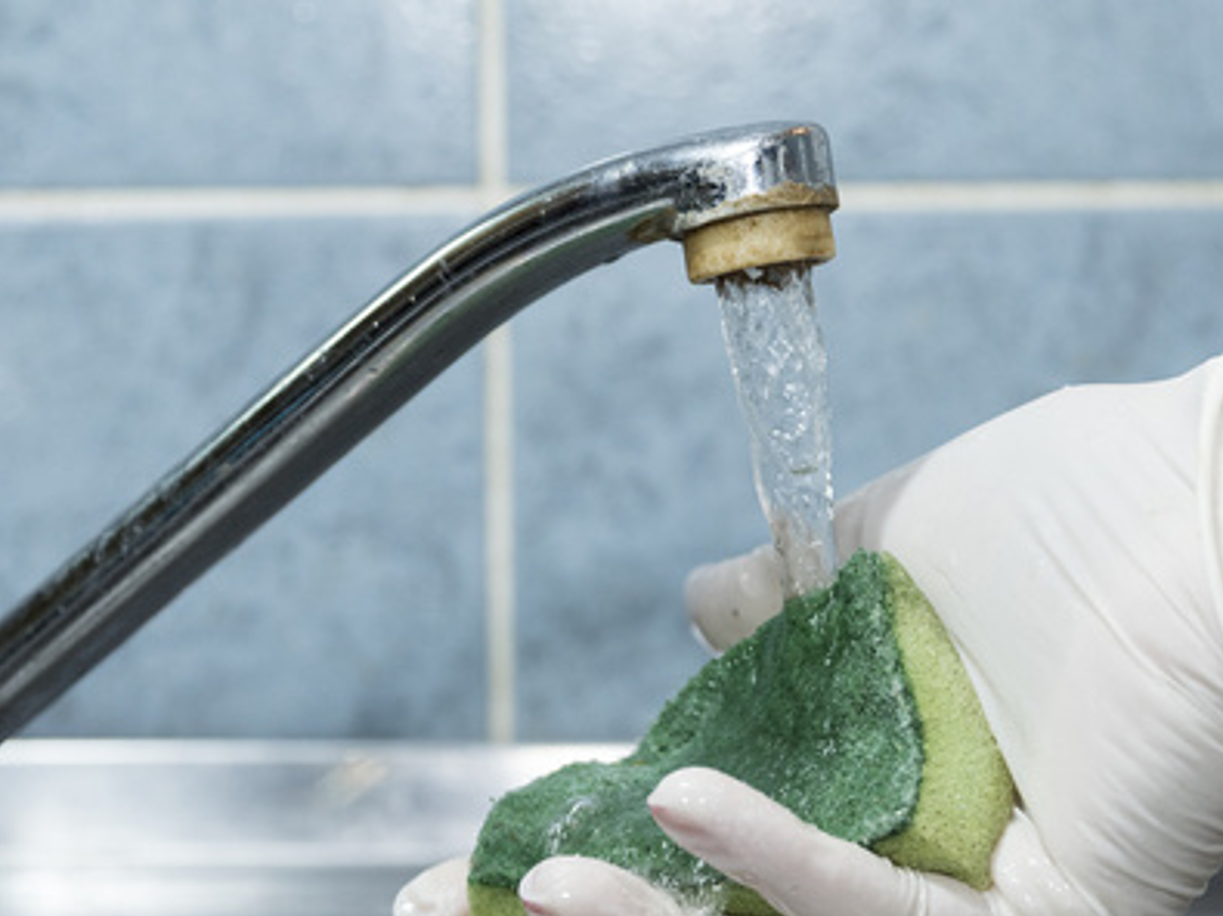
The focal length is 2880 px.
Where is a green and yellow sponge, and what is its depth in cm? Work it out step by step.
Position in the image: (784, 738)
Edge pixels: (469, 880), (970, 688)
Size in pixels = √((970 − 469)² + (880 − 688)²) = 537 px
Real size ≈ 9.3 cm
Distance from the camera = focal length × real size ÷ size in pixels = 2880 × 9.3 ÷ 537 = 49.9 cm
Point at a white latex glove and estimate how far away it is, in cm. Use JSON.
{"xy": [1085, 722], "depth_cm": 48.5}
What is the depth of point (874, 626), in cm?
49.8
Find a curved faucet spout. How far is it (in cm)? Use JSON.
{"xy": [277, 468], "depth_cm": 51.0}
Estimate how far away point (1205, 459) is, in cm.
48.5
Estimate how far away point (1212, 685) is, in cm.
47.5
